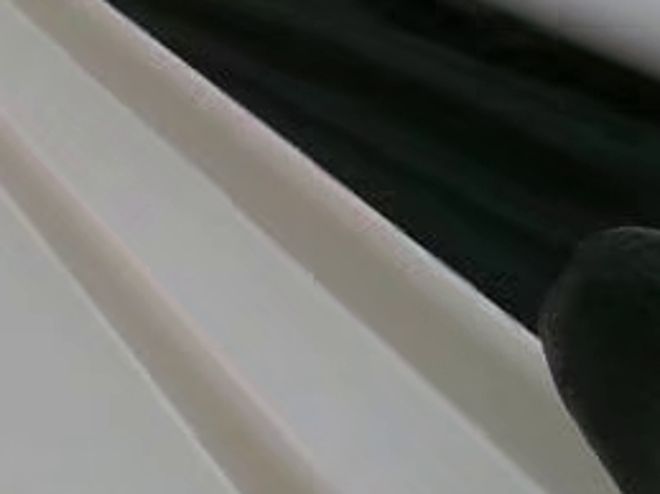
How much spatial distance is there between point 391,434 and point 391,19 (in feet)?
0.737

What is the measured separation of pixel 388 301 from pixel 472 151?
0.102 meters

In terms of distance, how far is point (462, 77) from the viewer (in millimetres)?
360

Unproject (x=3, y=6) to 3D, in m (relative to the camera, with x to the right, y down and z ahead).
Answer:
(-0.121, -0.090, 0.372)

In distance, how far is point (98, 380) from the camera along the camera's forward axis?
0.744ft

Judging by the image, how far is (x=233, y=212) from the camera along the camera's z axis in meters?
0.265

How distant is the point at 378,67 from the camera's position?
1.194ft

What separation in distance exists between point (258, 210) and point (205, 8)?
0.538 feet

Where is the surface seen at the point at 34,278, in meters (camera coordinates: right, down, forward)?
(-0.074, 0.008, 0.254)

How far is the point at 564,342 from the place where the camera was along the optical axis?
0.102m

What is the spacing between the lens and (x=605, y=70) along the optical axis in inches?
14.41

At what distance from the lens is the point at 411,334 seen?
0.226m

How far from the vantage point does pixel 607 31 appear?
0.346 m

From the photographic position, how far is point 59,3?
0.343 m

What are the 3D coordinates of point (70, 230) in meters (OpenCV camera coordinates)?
(-0.067, -0.004, 0.264)
